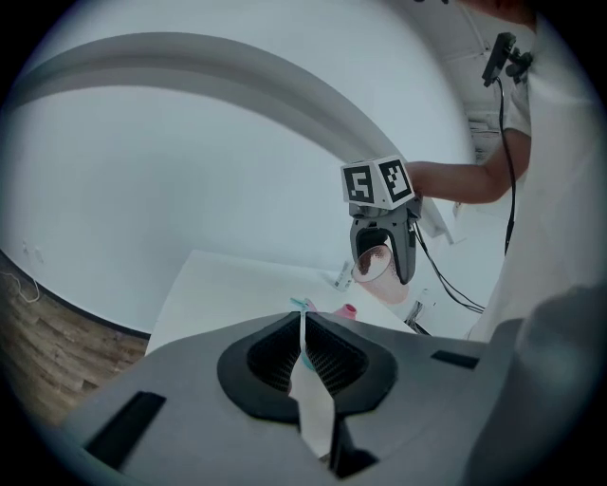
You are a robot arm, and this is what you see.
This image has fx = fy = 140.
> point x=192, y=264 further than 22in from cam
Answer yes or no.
No
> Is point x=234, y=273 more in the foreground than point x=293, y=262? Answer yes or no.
Yes
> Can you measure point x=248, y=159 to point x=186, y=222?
13.6in
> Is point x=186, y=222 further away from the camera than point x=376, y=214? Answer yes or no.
Yes
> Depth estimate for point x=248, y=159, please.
19.0in
